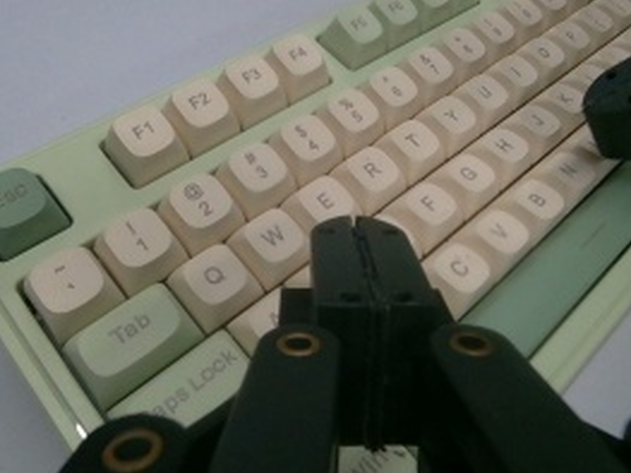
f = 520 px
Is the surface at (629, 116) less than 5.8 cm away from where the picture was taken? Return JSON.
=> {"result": false}
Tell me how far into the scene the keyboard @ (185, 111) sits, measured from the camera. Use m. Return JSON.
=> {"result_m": 0.15}
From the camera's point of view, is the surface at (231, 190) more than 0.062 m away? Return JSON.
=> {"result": true}
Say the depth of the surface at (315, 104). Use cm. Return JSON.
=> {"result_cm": 17}
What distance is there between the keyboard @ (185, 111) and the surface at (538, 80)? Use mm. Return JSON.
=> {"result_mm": 126}
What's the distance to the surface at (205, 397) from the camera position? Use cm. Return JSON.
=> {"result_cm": 11}
